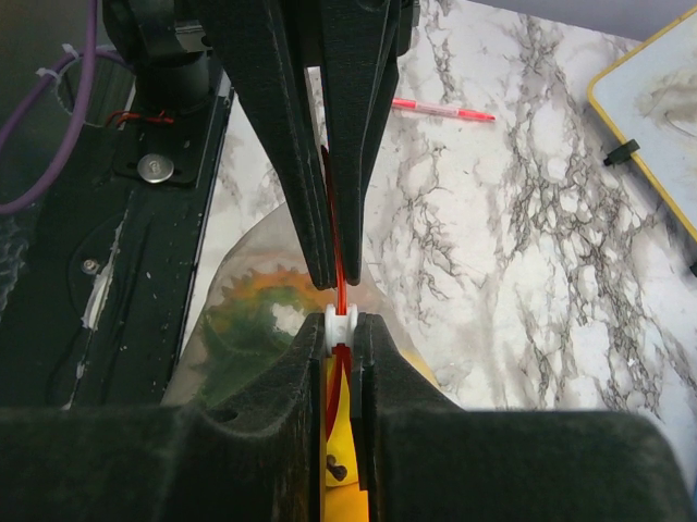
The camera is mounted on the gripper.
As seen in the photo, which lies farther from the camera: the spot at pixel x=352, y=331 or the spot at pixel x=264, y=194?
spot at pixel x=264, y=194

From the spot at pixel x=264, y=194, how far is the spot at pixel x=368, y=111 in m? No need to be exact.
0.33

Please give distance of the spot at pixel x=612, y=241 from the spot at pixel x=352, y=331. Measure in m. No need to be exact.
0.45

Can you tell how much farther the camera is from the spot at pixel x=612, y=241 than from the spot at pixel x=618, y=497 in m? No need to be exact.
0.45

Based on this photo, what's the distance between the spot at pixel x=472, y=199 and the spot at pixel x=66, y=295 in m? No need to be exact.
0.36

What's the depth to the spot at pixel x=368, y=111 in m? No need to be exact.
0.12

